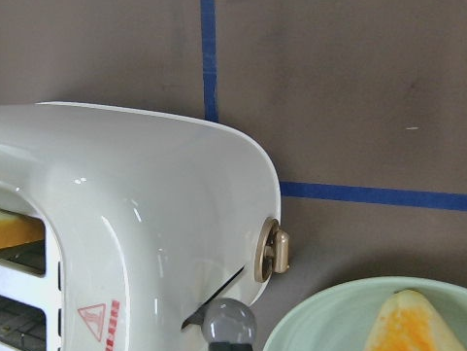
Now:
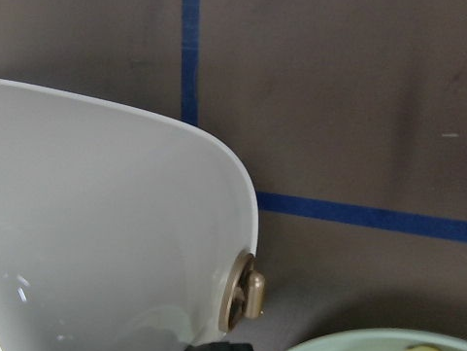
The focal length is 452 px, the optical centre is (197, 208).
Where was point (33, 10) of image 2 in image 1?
[78, 48]
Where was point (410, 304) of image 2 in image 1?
[393, 259]
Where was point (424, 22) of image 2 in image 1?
[387, 46]
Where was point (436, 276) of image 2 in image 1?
[411, 235]
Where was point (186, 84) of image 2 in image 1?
[208, 100]
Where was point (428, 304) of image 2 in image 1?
[407, 258]
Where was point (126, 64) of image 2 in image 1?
[158, 87]
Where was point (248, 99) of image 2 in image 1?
[258, 110]
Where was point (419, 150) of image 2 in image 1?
[391, 140]
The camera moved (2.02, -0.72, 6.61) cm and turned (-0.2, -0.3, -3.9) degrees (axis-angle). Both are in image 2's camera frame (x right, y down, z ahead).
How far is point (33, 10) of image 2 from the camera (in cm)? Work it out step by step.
Same point in image 1: (78, 48)
Lens distortion: small
With the camera's turn undone = (78, 48) rotated by (0.2, 0.3, 3.9) degrees = (92, 39)
Disparity in x = 92 - 33 = 59 px
Pixels from centre = 92 - 197 = -105 px
Depth = (focal length · move right - pixels from centre · move ahead) / disparity = (452 · 2.02 - (-105) · 6.61) / 59 = (913.04 - (-694.05)) / 59 = 1607.09 / 59 = 27.2 cm
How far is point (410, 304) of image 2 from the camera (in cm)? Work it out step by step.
Same point in image 1: (393, 259)
Lens distortion: small
With the camera's turn undone = (393, 259) rotated by (0.2, 0.3, 3.9) degrees = (392, 271)
Disparity in y = 271 - 304 = -33 px
Pixels from centre = 271 - 208 = 63 px
Depth = (focal length · move down - pixels from centre · move ahead) / disparity = (452 · (-0.72) - 63 · 6.61) / (-33) = (-325.44 - 416.43) / (-33) = -741.87 / (-33) = 22.5 cm
